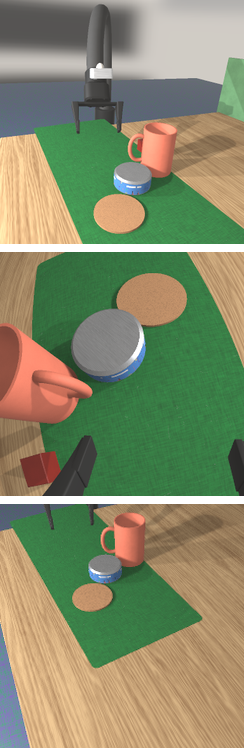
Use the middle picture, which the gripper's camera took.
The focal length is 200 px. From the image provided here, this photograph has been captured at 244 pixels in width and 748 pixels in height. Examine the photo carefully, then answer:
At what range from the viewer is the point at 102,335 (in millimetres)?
216

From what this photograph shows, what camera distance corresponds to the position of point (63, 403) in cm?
20.6

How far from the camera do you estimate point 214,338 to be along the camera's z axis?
22.6 centimetres

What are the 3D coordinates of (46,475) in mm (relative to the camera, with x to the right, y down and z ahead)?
(-88, 107, 185)

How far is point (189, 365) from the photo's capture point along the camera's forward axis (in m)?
0.223

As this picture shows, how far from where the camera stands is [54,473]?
20.1 cm

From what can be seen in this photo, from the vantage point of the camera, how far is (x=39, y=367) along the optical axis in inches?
6.23

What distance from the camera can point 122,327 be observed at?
21.5 centimetres

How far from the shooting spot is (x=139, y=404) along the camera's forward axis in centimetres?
22.1

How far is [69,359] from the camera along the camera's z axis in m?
0.257

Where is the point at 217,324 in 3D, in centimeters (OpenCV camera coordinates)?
(12.3, -6.9, 23.1)
